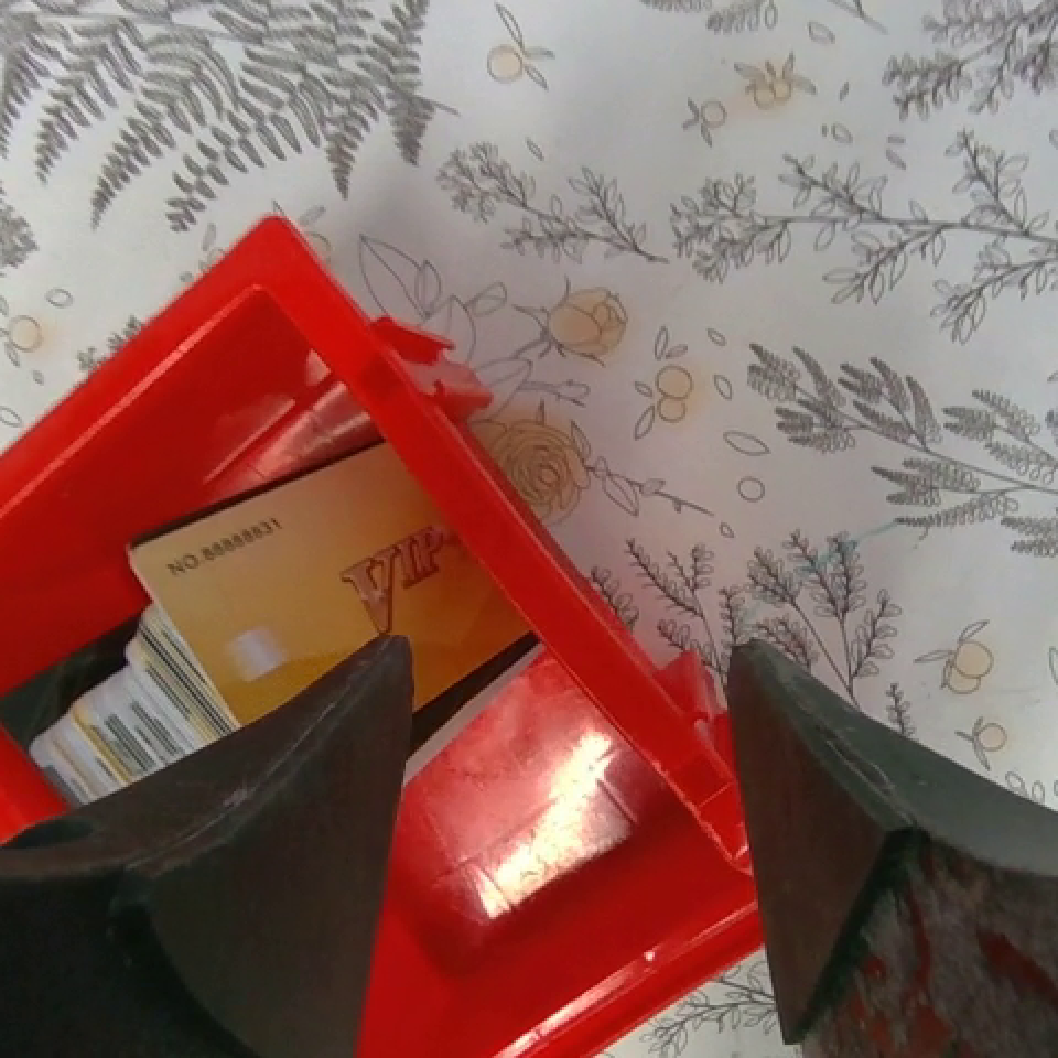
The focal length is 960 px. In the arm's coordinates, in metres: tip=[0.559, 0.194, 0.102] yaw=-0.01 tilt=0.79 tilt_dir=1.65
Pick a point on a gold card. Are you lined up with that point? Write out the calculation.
Gold card: pixel (320, 563)
Spot straight below the gripper: (578, 638)
Error right in the picture ≈ -0.053 m
Error up in the picture ≈ 0.010 m
Picture right, in the arm's axes = (cos(yaw), sin(yaw)) = (cos(-0.01), sin(-0.01)) = (1.000, -0.010)
Picture up, in the arm's axes = (-sin(yaw), cos(yaw)) = (0.010, 1.000)
Move = error right · picture right + error up · picture up = -0.053 · (1.000, -0.010) + 0.010 · (0.010, 1.000) = (-0.053, 0.011) m
Target = tip + move = (0.559, 0.194) + (-0.053, 0.011) = (0.506, 0.205) m
Length of the move = √((-0.053)² + 0.011²) = 0.054 m
Lined up (within 0.02 m)? 0.054 ≥ 0.02, so no
